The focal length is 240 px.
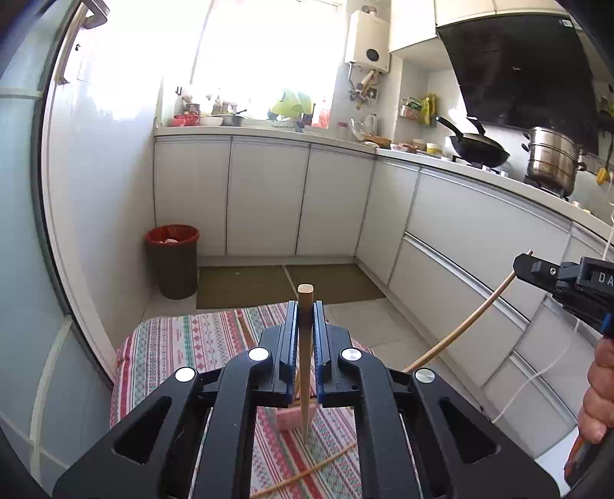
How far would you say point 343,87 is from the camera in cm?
149.9

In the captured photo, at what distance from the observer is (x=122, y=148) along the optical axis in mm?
574

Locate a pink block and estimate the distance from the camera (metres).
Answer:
(290, 419), 0.316 metres

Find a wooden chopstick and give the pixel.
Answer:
[306,357]

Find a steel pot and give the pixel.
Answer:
(551, 161)

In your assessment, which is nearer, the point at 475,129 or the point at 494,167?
the point at 494,167

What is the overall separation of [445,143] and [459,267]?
102.5cm

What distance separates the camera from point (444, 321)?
81.5 cm

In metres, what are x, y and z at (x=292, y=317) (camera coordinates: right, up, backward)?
(-0.006, -0.031, -0.107)

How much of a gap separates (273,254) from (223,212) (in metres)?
0.378

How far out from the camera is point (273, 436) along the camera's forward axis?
32.6 cm

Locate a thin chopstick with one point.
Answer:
(464,324)

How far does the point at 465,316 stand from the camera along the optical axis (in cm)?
71.8

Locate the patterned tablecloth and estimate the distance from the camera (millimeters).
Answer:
(184,346), 477 millimeters

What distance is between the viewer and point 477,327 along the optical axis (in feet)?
2.148

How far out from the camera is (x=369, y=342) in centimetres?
93.9

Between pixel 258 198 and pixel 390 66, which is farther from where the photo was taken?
pixel 390 66

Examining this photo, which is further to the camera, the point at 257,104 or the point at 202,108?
the point at 257,104

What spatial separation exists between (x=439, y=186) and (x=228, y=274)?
1.136 m

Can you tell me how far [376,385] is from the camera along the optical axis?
62mm

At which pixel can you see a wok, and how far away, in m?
(480, 148), 0.767 m

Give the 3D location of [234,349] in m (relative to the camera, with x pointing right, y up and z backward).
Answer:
(-0.170, -0.231, -0.505)

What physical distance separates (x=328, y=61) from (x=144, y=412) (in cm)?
206.6
